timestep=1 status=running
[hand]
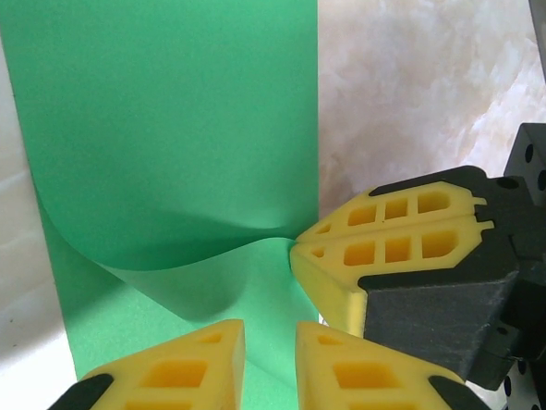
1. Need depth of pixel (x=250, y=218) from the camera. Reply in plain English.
I'd estimate 12.9 cm.
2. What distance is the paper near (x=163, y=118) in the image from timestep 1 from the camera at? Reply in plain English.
It's 10.4 cm away.
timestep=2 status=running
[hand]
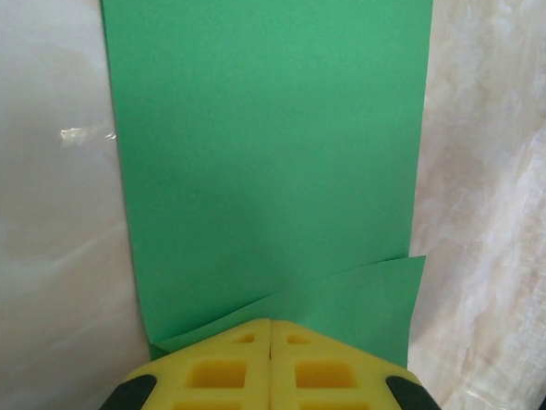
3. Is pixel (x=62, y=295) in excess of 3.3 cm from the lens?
yes
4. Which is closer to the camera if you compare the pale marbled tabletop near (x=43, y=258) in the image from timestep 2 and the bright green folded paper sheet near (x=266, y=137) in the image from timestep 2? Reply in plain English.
The pale marbled tabletop is closer to the camera.
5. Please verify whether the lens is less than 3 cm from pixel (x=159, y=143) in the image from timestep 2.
no
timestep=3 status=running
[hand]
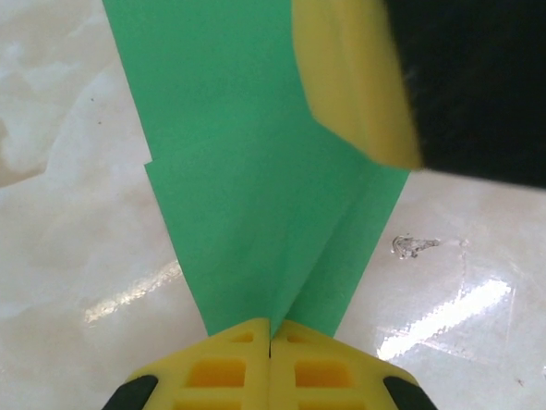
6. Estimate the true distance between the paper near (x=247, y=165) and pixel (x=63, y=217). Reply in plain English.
It comes to 5.4 cm.
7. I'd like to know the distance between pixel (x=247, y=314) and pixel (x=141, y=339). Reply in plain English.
About 3.1 cm apart.
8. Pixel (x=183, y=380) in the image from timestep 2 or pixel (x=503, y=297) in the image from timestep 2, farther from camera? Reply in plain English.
pixel (x=503, y=297) in the image from timestep 2
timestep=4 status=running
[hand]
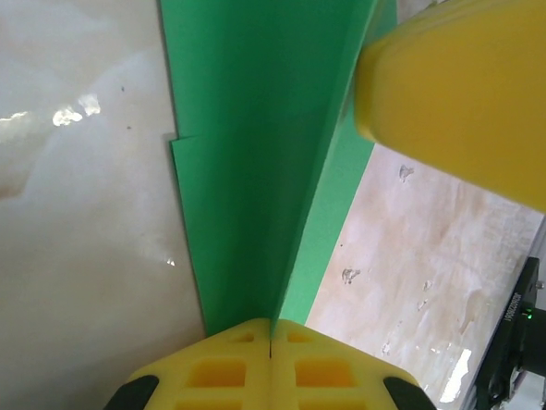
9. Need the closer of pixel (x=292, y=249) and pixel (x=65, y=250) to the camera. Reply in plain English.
Pixel (x=65, y=250), it seems.
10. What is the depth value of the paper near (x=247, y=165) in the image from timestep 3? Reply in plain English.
About 10.3 cm from the camera.
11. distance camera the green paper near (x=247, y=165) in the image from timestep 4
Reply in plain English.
Roughly 8.4 cm.
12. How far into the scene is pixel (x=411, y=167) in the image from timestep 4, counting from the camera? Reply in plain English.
Pixel (x=411, y=167) in the image from timestep 4 sits about 15.8 cm away.
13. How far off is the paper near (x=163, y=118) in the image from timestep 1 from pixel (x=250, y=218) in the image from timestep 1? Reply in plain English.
I get 4.6 cm.
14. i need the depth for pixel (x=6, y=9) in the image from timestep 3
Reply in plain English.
Roughly 10.0 cm.
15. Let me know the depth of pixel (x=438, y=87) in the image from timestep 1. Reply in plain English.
It's roughly 18.7 cm from the lens.
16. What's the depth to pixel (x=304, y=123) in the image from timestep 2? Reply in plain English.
Looks like 9.0 cm.
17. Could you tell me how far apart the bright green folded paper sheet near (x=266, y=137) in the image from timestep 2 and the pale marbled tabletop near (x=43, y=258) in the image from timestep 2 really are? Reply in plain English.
About 5.0 cm apart.
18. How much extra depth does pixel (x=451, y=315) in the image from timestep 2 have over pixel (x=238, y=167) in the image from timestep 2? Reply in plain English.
The gap is 9.2 cm.
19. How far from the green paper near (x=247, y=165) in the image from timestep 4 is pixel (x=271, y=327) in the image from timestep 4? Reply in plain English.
Around 3.8 cm.
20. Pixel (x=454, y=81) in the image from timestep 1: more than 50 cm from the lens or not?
no
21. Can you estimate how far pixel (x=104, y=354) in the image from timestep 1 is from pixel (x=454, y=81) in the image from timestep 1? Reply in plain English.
approx 20.4 cm
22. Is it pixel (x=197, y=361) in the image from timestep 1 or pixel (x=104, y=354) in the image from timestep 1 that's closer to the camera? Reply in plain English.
Pixel (x=197, y=361) in the image from timestep 1.
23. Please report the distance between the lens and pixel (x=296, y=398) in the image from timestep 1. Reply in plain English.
Looks like 16.1 cm.
